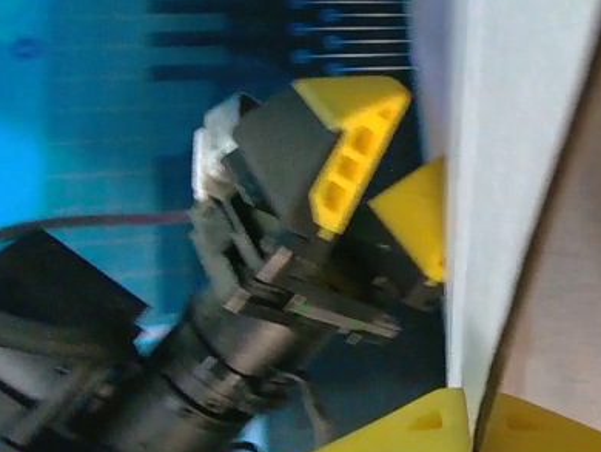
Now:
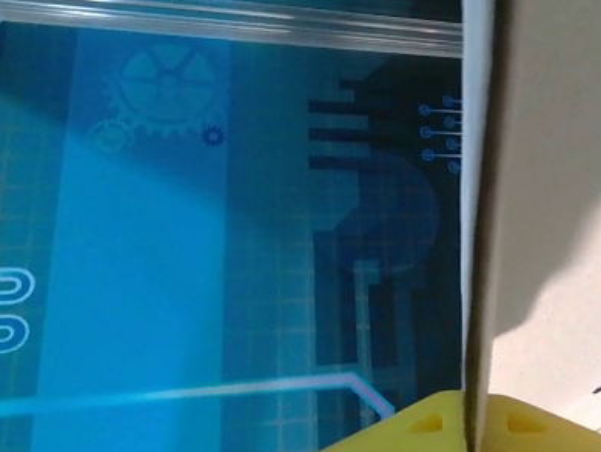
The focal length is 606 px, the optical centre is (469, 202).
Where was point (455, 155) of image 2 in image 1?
[338, 54]
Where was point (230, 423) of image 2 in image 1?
hidden
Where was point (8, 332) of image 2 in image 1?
out of view
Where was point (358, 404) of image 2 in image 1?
hidden
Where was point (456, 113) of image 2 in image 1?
[340, 3]
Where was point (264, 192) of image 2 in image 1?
[94, 112]
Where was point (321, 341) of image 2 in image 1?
[169, 285]
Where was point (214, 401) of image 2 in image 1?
hidden
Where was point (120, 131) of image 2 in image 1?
out of view
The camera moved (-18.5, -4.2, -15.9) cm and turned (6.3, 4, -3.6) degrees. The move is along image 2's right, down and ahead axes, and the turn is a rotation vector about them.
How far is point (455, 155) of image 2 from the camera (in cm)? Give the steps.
Match in image 1: (338, 54)
Lens distortion: small
Corrected for the turn = (338, 54) rotated by (-6.3, -4, 3.6) degrees = (304, 112)
Shift in x = 304 - 455 = -151 px
Pixels from centre = 304 - 469 = -165 px
Depth = (focal length · move right - pixels from centre · move ahead) / shift = (606 · (-18.5) - (-165) · (-15.9)) / (-151) = (-11211 - 2623.5) / (-151) = -13834.5 / (-151) = 91.6 cm
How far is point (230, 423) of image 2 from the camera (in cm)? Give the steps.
Match in image 1: hidden, so can't triangulate
Depth by eye ≈ 70.4 cm
